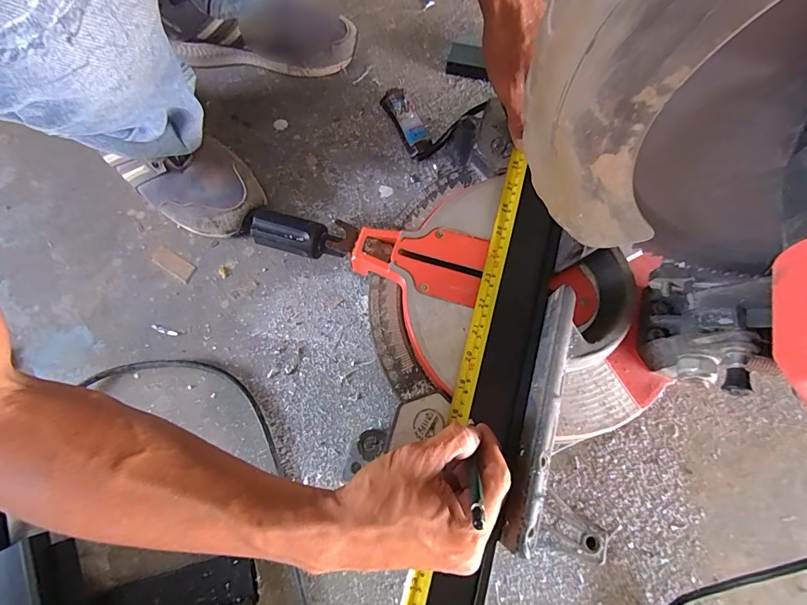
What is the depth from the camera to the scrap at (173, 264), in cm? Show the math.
Opposite edges: (155, 251), (192, 276)
Actual size parallel to the image plane: about 5.3 cm
Size in pixels = sqrt((192 - 155)^2 + (276 - 251)^2) = 45 px
Focal length: about 400 px
Depth = focal length * actual size / size in pixels = 400 * 5.3 / 45 = 47.1 cm
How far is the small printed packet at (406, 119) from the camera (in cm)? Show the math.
Opposite edges: (387, 90), (426, 157)
Actual size parallel to the image plane: about 10.2 cm
Size in pixels = sqrt((426 - 387)^2 + (157 - 90)^2) = 78 px
Depth = focal length * actual size / size in pixels = 400 * 10.2 / 78 = 52.3 cm
